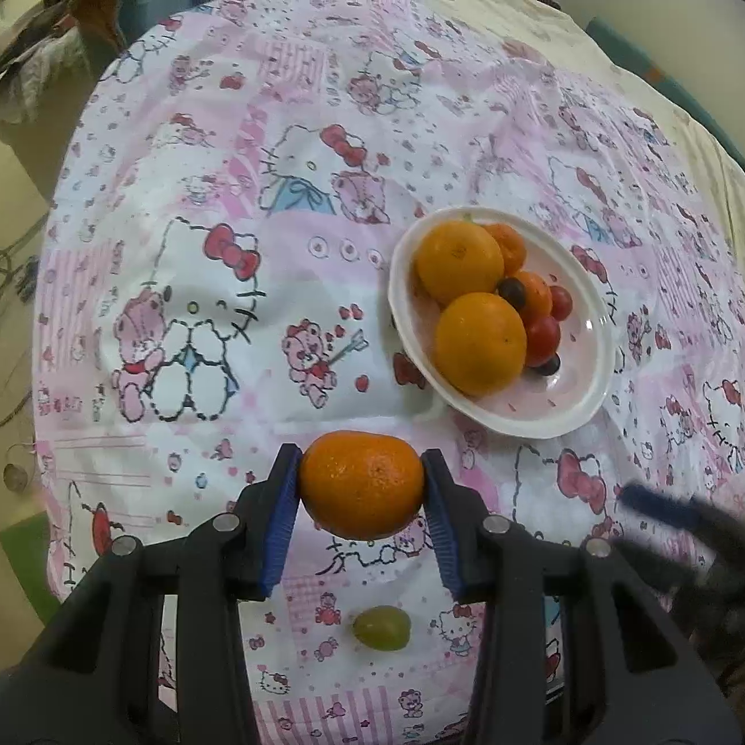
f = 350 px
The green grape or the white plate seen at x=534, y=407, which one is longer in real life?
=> the white plate
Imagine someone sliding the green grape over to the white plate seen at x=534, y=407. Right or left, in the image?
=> right
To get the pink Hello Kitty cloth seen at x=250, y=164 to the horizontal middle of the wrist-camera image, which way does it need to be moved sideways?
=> right
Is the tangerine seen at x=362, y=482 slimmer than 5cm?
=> yep
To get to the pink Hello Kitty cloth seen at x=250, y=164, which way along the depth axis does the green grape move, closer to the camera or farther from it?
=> farther
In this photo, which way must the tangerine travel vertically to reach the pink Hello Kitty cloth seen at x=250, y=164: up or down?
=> up
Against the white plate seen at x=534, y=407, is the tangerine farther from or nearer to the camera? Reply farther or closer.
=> closer
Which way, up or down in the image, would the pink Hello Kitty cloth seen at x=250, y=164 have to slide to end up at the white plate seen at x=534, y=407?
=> down
